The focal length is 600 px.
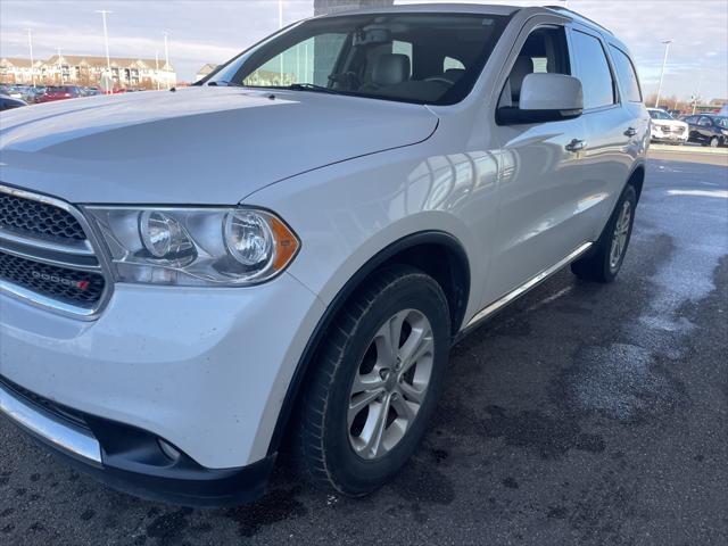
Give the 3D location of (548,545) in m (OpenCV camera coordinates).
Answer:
(0.64, 0.94, 2.09)

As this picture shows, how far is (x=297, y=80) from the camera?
3275 millimetres

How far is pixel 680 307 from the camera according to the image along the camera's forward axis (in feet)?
15.1

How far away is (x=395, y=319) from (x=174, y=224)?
848 millimetres

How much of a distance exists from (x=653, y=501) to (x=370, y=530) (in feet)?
3.66

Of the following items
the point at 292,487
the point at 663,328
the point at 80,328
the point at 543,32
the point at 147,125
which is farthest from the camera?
the point at 663,328

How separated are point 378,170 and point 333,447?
0.92 metres

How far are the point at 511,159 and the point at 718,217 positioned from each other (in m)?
7.36

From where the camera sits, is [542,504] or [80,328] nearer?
[80,328]

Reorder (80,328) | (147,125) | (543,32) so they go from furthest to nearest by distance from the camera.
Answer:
1. (543,32)
2. (147,125)
3. (80,328)

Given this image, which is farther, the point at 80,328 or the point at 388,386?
the point at 388,386

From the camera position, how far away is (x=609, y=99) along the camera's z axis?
4250 mm

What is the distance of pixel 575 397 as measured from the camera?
10.3 feet

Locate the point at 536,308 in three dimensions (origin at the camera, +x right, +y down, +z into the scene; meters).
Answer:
(1.27, 0.26, 4.45)

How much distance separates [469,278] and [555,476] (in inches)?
34.7

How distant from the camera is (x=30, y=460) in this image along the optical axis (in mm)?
2457

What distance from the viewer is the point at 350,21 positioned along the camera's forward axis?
11.4ft

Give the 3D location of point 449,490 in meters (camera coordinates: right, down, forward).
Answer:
(0.34, 0.85, 2.35)

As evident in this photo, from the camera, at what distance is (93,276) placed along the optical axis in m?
1.69

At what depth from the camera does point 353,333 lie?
6.20 ft

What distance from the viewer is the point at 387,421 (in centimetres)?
237

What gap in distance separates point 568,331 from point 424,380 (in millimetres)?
1946

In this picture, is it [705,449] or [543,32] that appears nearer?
[705,449]
